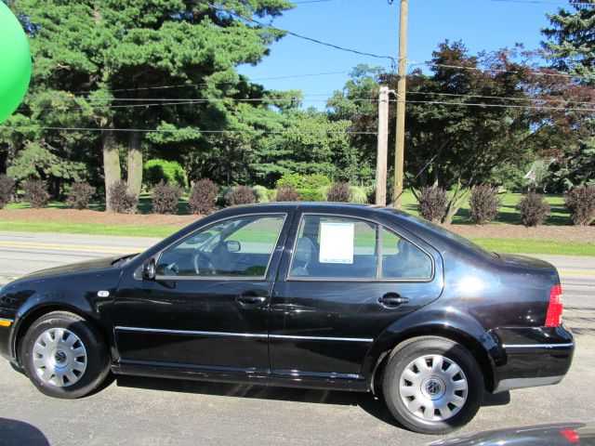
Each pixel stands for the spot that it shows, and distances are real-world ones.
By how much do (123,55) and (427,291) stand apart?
2154 cm

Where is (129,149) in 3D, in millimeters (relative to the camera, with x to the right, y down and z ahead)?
(-9515, -4191, 27797)

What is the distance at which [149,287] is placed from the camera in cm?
388

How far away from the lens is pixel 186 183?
5294 centimetres

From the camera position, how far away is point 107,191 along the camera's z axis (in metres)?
26.5

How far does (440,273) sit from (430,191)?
17.5 meters

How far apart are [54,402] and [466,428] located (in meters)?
3.23

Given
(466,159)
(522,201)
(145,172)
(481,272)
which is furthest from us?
(145,172)

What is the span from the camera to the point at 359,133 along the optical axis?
24594mm

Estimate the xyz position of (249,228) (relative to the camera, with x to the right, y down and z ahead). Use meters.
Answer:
(-0.41, 0.04, 4.20)

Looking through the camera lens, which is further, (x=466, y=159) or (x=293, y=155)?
(x=293, y=155)

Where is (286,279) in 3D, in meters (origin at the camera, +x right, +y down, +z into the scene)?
(-0.08, 0.43, 3.74)

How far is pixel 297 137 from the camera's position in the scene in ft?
146

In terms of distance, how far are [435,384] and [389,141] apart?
22085 mm

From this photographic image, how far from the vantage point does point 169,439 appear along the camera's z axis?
342cm

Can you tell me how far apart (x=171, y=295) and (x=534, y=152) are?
74.0ft

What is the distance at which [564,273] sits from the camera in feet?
35.3

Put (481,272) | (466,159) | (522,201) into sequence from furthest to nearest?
(466,159) > (522,201) > (481,272)

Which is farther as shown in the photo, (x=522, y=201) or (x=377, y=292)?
(x=522, y=201)

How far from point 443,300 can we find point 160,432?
7.36ft

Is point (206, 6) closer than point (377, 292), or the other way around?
point (377, 292)

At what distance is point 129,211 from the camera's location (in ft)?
82.4

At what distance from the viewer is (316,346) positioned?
365 centimetres
